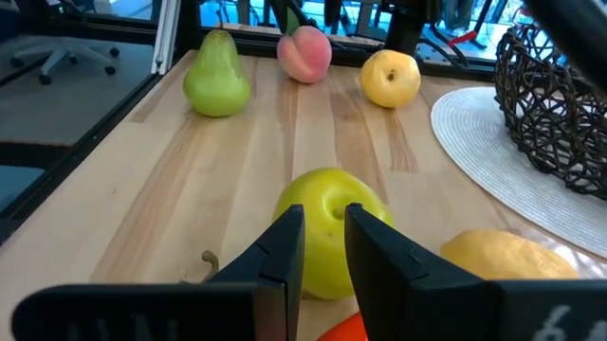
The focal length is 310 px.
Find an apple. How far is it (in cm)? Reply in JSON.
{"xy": [391, 79], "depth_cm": 37.8}
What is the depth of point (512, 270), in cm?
16.8
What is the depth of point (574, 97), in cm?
25.0
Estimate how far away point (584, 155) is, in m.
0.27
